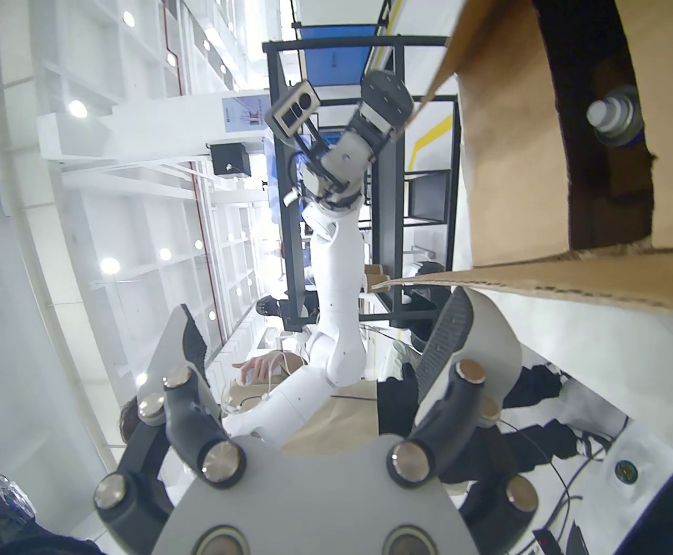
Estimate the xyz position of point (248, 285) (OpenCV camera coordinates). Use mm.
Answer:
(-1841, 160, 5789)

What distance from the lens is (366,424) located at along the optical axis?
30.26 inches

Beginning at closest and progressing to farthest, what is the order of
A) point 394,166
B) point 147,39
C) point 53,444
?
point 394,166 → point 53,444 → point 147,39

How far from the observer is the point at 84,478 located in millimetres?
2739

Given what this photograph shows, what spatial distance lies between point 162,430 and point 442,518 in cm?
7.7

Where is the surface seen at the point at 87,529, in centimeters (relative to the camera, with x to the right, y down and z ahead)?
(-273.8, 282.8, 255.1)

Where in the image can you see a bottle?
(613, 117)

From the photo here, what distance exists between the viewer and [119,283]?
3.229 m

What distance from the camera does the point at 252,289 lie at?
5.866 metres

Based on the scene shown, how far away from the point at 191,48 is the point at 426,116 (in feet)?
14.396

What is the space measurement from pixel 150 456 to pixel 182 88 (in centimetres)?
569.1

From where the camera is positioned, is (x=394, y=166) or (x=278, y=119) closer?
(x=278, y=119)

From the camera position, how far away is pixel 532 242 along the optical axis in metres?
0.192

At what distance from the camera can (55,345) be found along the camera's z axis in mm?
2574

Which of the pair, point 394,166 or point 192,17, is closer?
point 394,166

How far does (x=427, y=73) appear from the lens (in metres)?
1.818

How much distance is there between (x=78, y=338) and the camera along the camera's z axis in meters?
2.693

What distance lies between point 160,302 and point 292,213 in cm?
411.4
